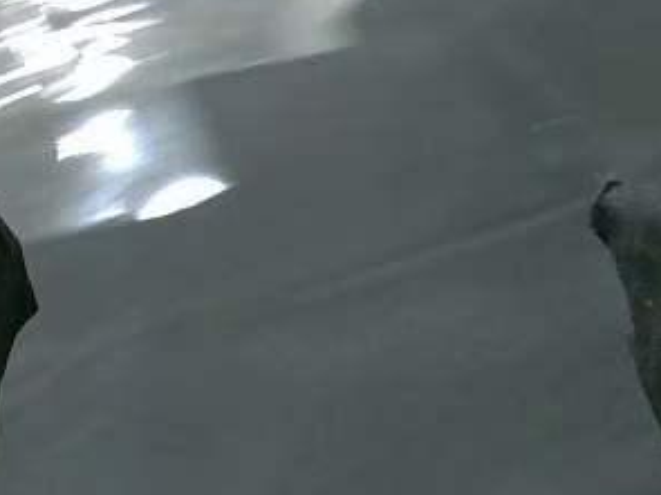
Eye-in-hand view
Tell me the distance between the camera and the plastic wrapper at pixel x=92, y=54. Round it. 10 inches
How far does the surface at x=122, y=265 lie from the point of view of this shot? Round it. 8 inches
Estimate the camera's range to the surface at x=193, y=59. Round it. 10 inches
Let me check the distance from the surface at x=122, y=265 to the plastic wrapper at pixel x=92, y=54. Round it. 3 inches
